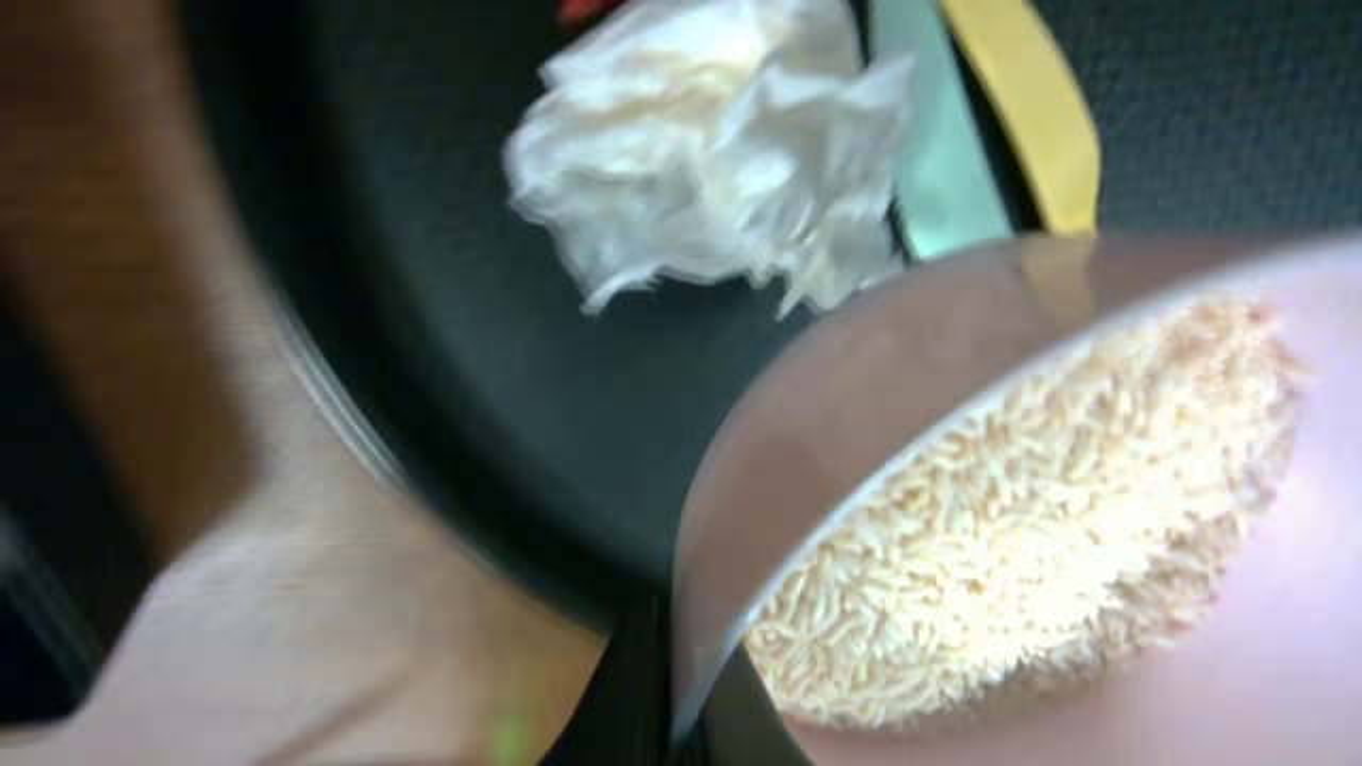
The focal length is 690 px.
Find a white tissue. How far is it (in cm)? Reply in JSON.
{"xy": [703, 147], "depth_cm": 13.0}
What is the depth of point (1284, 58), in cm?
16.1
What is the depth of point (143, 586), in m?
0.19
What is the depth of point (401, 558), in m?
0.21
